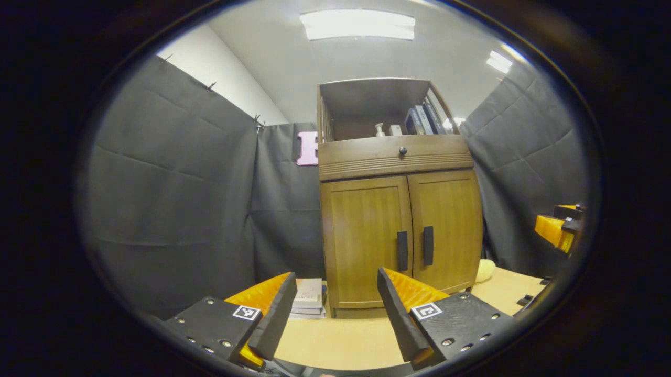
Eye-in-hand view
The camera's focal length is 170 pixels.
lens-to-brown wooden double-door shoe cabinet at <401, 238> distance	0.466 metres
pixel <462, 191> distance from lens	0.466 metres
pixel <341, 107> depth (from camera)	0.949 metres
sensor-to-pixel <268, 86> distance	2.027 metres
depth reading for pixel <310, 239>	1.168 metres
